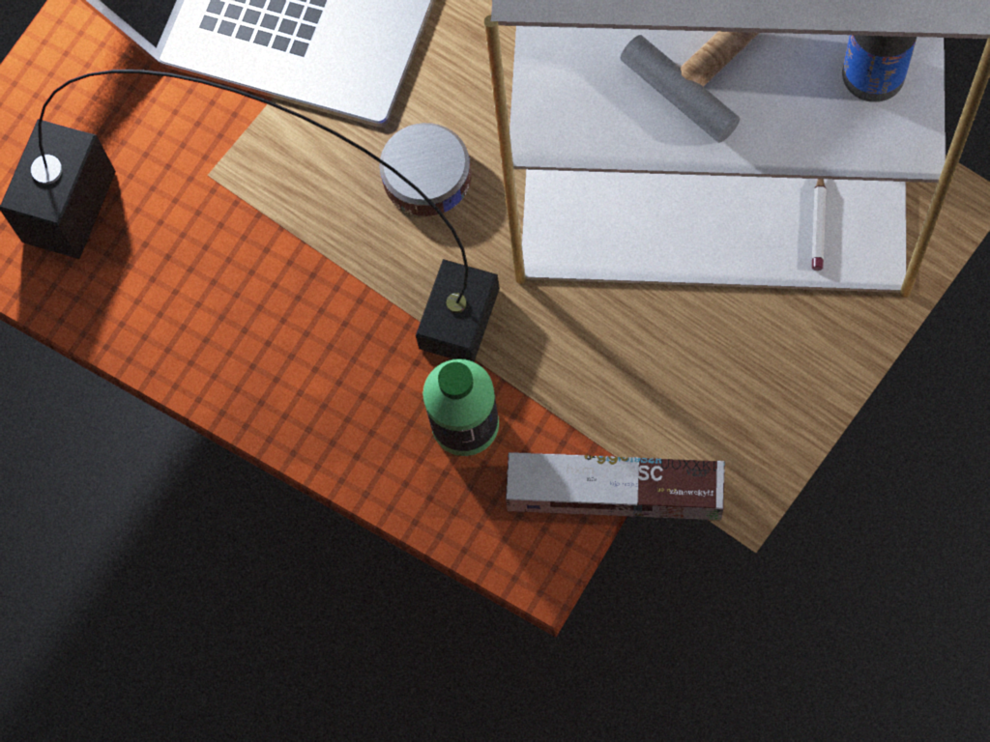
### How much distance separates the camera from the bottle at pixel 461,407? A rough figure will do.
1.8 meters.

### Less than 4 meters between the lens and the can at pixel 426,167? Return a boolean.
True

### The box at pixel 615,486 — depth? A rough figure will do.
1.8 meters.

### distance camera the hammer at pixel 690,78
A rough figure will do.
1.7 meters.

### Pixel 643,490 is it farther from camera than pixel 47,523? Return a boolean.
False

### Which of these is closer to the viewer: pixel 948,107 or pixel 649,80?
Pixel 649,80.

